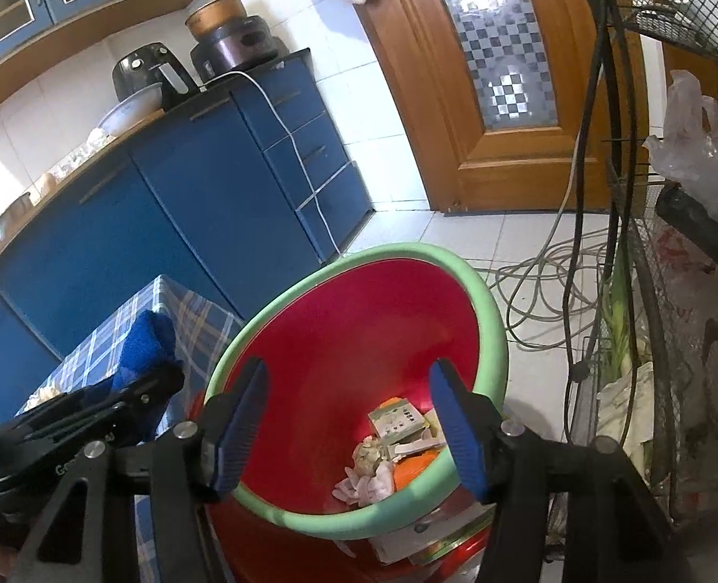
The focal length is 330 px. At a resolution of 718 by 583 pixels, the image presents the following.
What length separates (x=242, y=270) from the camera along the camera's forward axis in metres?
0.98

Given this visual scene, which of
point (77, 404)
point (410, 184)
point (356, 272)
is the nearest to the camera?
point (77, 404)

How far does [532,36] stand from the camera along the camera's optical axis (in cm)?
64.2

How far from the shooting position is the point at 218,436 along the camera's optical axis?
0.07 metres

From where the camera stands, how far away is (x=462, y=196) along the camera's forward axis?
1.16 meters

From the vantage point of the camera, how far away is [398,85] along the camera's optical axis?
0.93 metres

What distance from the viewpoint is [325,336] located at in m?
0.36

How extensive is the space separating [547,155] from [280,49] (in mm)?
1039

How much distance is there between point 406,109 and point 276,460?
1.07 m

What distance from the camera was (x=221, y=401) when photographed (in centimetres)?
8.8

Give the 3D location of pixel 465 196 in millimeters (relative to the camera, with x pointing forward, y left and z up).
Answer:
(1148, -393, 348)

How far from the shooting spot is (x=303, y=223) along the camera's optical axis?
45.78 inches

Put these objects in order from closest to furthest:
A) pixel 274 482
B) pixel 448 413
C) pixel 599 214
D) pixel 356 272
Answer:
pixel 448 413
pixel 274 482
pixel 356 272
pixel 599 214

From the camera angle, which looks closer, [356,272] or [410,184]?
[356,272]

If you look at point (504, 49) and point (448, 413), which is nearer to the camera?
point (448, 413)

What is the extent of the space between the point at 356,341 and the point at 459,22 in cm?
94.7

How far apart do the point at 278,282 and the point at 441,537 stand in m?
0.94

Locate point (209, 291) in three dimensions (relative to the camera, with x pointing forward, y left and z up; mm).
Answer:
(895, 430, -3)

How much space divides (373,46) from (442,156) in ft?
1.48

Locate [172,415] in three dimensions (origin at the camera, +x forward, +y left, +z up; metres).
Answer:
(0.227, 0.150, -0.102)

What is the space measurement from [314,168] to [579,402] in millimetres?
1120

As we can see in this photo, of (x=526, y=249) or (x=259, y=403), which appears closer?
(x=259, y=403)

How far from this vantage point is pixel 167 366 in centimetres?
17.4
